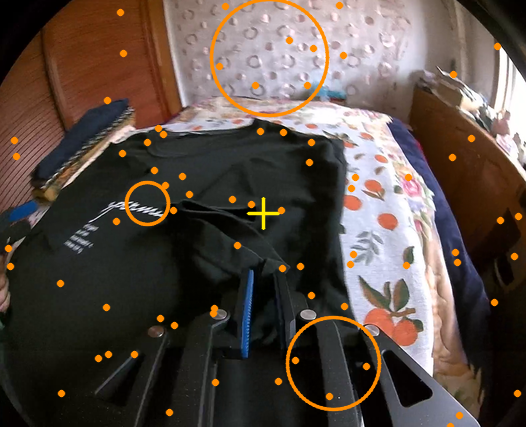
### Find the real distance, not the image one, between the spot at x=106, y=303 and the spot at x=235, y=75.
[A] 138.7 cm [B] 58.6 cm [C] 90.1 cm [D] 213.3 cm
D

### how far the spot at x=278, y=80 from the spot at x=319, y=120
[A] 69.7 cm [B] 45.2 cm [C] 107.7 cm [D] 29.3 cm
C

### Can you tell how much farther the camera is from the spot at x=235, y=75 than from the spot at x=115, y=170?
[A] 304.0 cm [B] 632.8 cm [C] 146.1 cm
C

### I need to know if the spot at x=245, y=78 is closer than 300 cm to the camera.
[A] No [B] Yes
B

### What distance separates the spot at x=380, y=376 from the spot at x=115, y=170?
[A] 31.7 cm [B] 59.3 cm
A

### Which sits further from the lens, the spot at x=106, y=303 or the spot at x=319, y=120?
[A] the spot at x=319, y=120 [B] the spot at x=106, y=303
A

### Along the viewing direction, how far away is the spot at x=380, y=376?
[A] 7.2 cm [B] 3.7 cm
B

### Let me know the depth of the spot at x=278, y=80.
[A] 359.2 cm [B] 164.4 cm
B

